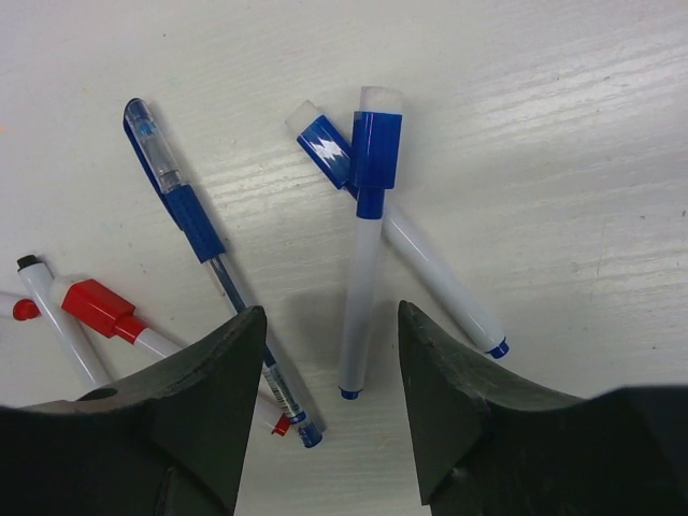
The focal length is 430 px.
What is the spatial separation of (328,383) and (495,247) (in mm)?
82

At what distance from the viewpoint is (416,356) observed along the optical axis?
117 mm

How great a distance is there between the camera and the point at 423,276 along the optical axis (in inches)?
5.99

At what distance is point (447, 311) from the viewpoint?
0.156m

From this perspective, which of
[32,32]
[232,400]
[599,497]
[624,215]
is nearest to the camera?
[599,497]

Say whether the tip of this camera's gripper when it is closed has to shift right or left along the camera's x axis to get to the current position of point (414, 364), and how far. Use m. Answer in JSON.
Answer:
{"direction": "right", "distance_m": 0.025}

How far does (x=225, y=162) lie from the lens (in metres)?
0.161

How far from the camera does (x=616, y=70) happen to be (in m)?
0.134

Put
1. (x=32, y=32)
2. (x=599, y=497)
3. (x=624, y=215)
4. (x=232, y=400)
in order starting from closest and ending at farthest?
(x=599, y=497) → (x=232, y=400) → (x=624, y=215) → (x=32, y=32)

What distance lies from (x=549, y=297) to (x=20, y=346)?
0.225m

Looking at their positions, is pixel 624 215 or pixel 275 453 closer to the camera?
pixel 624 215

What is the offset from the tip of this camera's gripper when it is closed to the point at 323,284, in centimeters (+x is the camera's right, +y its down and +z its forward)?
(-0.4, -1.0, 1.3)

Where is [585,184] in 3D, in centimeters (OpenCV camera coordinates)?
(8.0, -2.6, 14.1)

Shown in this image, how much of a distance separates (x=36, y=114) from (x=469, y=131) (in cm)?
17.1

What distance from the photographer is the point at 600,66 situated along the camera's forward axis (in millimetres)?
135

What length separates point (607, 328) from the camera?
14.8 centimetres

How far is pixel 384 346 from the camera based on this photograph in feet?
0.534

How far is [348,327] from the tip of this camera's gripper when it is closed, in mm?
14

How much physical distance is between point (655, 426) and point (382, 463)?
0.156 metres

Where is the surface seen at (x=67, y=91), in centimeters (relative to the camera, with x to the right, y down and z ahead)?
(-11.1, -6.7, 16.7)

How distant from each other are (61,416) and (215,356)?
2.06 inches

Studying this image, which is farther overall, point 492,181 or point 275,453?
point 275,453

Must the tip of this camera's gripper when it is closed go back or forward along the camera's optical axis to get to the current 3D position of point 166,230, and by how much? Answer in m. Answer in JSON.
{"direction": "forward", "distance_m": 0.021}

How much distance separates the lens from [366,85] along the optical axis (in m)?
0.148

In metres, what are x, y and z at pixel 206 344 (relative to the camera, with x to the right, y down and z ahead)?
(-0.034, 0.021, 0.105)

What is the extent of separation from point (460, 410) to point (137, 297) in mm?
150
